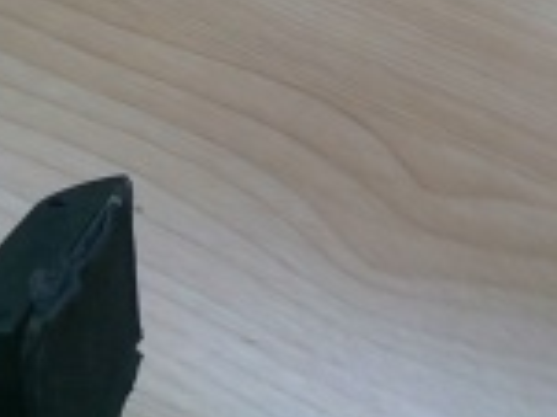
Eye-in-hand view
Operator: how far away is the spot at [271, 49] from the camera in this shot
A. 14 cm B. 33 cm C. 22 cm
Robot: C
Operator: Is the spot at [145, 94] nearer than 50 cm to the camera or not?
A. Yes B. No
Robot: A
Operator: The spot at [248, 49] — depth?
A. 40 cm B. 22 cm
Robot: B
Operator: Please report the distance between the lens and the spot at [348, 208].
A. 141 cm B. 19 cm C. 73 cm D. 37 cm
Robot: B
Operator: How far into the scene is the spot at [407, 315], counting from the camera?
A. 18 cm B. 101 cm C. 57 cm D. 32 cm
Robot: A
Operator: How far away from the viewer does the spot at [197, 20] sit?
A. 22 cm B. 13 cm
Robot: A
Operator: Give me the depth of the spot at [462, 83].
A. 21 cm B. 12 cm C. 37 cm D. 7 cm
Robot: A
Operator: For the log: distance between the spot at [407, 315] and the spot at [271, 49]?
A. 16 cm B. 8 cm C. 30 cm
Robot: B
